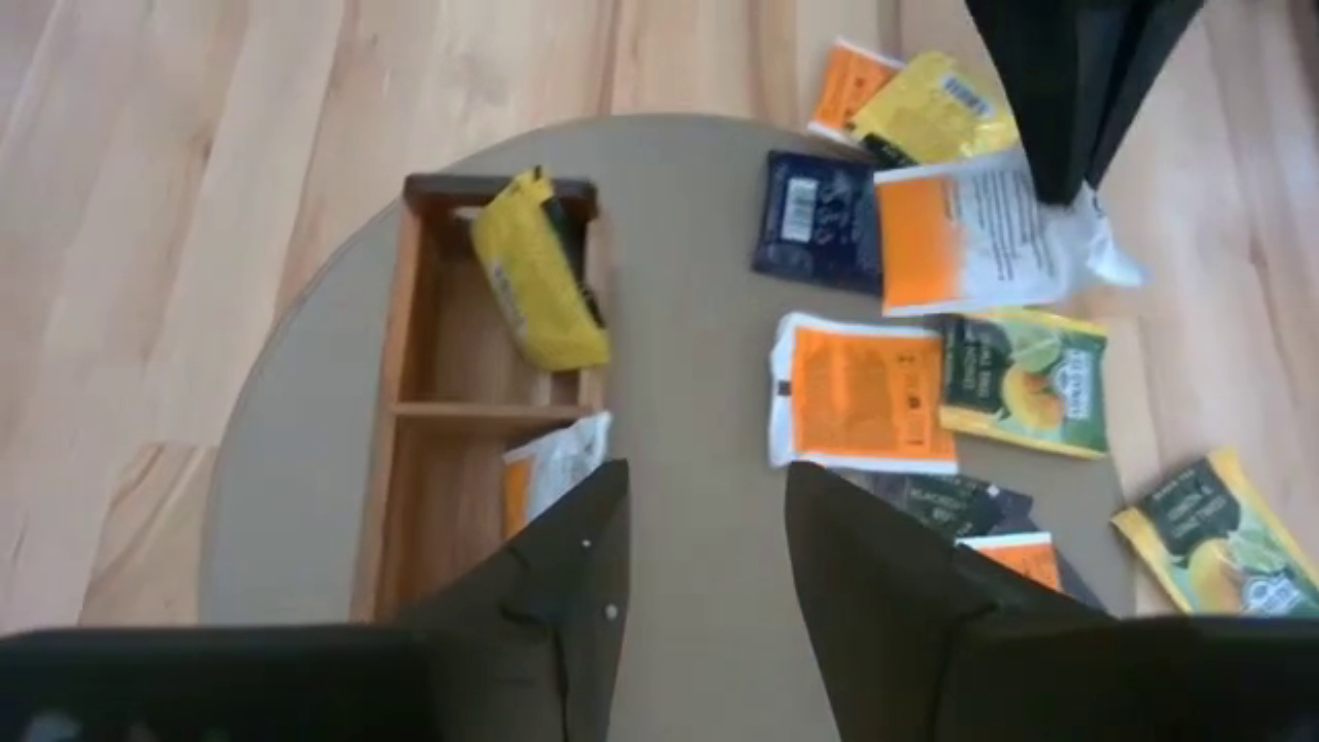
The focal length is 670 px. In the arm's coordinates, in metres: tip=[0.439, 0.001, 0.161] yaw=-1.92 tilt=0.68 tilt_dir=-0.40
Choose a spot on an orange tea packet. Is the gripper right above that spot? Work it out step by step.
Orange tea packet: pixel (854, 372)
Going straight down, the gripper lands at: (661, 552)
Error right in the picture ≈ 0.083 m
Error up in the picture ≈ 0.076 m
Picture right, in the arm's axes = (cos(yaw), sin(yaw)) = (cos(-1.92), sin(-1.92)) = (-0.342, -0.940)
Picture up, in the arm's axes = (-sin(yaw), cos(yaw)) = (0.940, -0.342)
Move = error right · picture right + error up · picture up = 0.083 · (-0.342, -0.940) + 0.076 · (0.940, -0.342) = (0.043, -0.104) m
Goal = tip + move = (0.439, 0.001) + (0.043, -0.104) = (0.482, -0.103) m
Distance to move = √(0.043² + (-0.104)²) = 0.113 m
Lined up (within 0.02 m)? 0.113 ≥ 0.02, so no
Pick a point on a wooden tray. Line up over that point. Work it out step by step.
Wooden tray: pixel (446, 477)
Going straight down, the gripper lands at: (661, 552)
Error right in the picture ≈ -0.086 m
Error up in the picture ≈ 0.027 m
Picture right, in the arm's axes = (cos(yaw), sin(yaw)) = (cos(-1.92), sin(-1.92)) = (-0.342, -0.940)
Picture up, in the arm's axes = (-sin(yaw), cos(yaw)) = (0.940, -0.342)
Move = error right · picture right + error up · picture up = -0.086 · (-0.342, -0.940) + 0.027 · (0.940, -0.342) = (0.055, 0.072) m
Goal = tip + move = (0.439, 0.001) + (0.055, 0.072) = (0.494, 0.073) m
Distance to move = √(0.055² + 0.072²) = 0.091 m
Lined up before the move (within 0.02 m)? 0.091 ≥ 0.02, so no
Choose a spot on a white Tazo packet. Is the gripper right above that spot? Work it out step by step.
White Tazo packet: pixel (986, 250)
Going straight down, the gripper lands at: (661, 552)
Error right in the picture ≈ 0.099 m
Error up in the picture ≈ 0.088 m
Picture right, in the arm's axes = (cos(yaw), sin(yaw)) = (cos(-1.92), sin(-1.92)) = (-0.342, -0.940)
Picture up, in the arm's axes = (-sin(yaw), cos(yaw)) = (0.940, -0.342)
Move = error right · picture right + error up · picture up = 0.099 · (-0.342, -0.940) + 0.088 · (0.940, -0.342) = (0.049, -0.123) m
Goal = tip + move = (0.439, 0.001) + (0.049, -0.123) = (0.488, -0.122) m
Distance to move = √(0.049² + (-0.123)²) = 0.132 m
Lined up (within 0.02 m)? 0.132 ≥ 0.02, so no
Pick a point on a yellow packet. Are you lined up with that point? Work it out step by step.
Yellow packet: pixel (1206, 534)
Going straight down, the gripper lands at: (661, 552)
Error right in the picture ≈ 0.230 m
Error up in the picture ≈ 0.009 m
Picture right, in the arm's axes = (cos(yaw), sin(yaw)) = (cos(-1.92), sin(-1.92)) = (-0.342, -0.940)
Picture up, in the arm's axes = (-sin(yaw), cos(yaw)) = (0.940, -0.342)
Move = error right · picture right + error up · picture up = 0.230 · (-0.342, -0.940) + 0.009 · (0.940, -0.342) = (-0.070, -0.219) m
Goal = tip + move = (0.439, 0.001) + (-0.070, -0.219) = (0.369, -0.218) m
Distance to move = √((-0.070)² + (-0.219)²) = 0.230 m
Lined up (within 0.02 m)? 0.230 ≥ 0.02, so no
